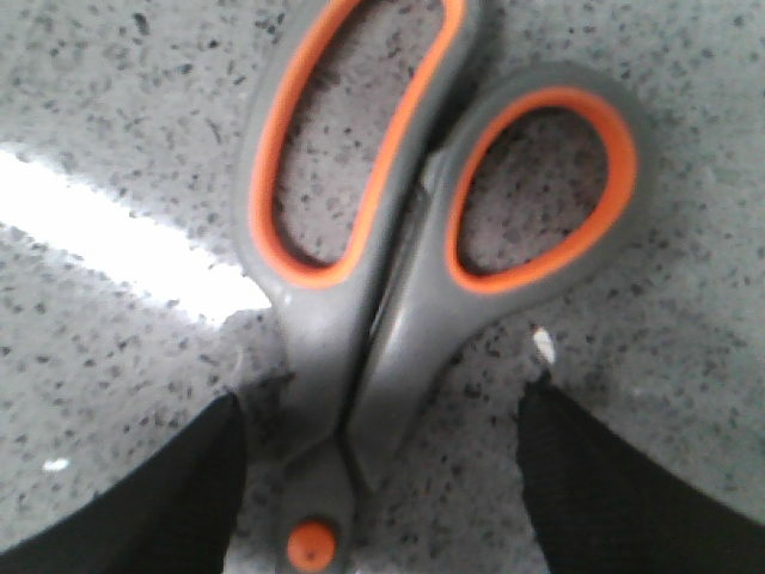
[request] Work out how far the gripper fingertips are from the orange pivot screw.
[1] 6cm [2] 3cm
[reply] [2]
